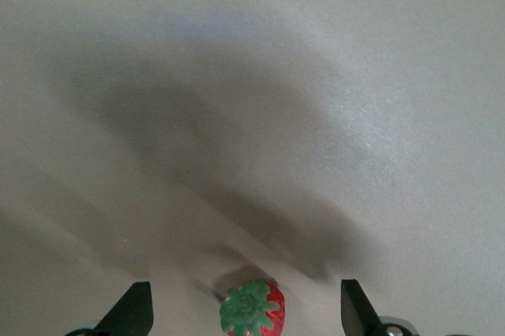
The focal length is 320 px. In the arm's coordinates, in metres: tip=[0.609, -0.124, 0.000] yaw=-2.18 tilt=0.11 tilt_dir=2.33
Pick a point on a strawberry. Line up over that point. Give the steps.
Strawberry: at (252, 310)
Spot straight below the gripper: (247, 288)
Offset right in the image ≈ 0.004 m
Offset up in the image ≈ -0.002 m
Image right, in the arm's axes = (cos(yaw), sin(yaw)) = (cos(-2.18), sin(-2.18)) = (-0.572, -0.820)
Image up, in the arm's axes = (-sin(yaw), cos(yaw)) = (0.820, -0.572)
Move = offset right × image right + offset up × image up = 0.004 × (-0.572, -0.820) + (-0.002) × (0.820, -0.572) = (-0.004, -0.002) m
Target = tip + move = (0.609, -0.124) + (-0.004, -0.002) = (0.605, -0.126) m
Distance to move = √((-0.004)² + (-0.002)²) = 0.004 m
Lined up already (within 0.02 m)? 0.004 < 0.02, so yes
